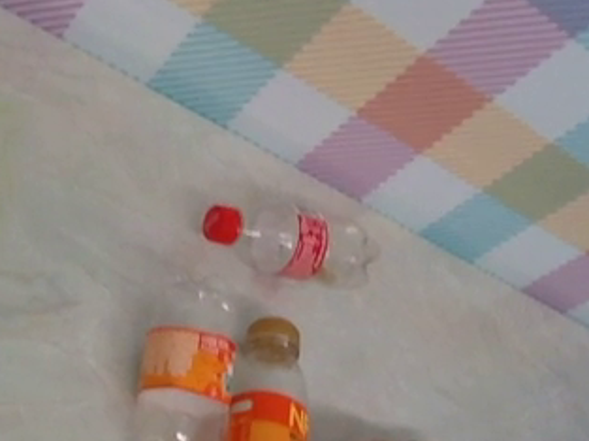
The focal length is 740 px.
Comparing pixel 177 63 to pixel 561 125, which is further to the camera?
pixel 561 125

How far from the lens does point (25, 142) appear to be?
0.526m

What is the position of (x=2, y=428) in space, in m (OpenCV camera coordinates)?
(-0.167, 0.120, 0.413)

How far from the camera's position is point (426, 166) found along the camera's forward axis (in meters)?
0.760

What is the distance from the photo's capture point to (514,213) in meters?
0.818

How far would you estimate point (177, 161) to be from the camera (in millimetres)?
625

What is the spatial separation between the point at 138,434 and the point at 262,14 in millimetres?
350

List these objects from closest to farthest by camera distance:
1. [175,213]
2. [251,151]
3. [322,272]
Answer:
1. [175,213]
2. [322,272]
3. [251,151]

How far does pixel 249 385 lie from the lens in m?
0.502

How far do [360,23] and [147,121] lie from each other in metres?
0.198

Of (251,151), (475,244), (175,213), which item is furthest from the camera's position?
(475,244)

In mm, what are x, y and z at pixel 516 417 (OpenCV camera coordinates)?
(218, 194, 761)

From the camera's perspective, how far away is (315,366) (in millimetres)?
609

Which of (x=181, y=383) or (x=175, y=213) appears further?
(x=175, y=213)

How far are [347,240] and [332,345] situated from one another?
0.295 ft

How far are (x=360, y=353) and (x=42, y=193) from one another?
1.005ft

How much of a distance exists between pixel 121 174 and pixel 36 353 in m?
0.174

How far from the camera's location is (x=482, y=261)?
34.79 inches

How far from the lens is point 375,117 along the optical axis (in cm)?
70.7

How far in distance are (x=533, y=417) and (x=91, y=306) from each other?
0.496 metres

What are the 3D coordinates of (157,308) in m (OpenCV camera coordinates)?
(-0.099, 0.063, 0.524)

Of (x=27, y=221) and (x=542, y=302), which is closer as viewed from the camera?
(x=27, y=221)

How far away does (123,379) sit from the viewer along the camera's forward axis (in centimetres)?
48.2
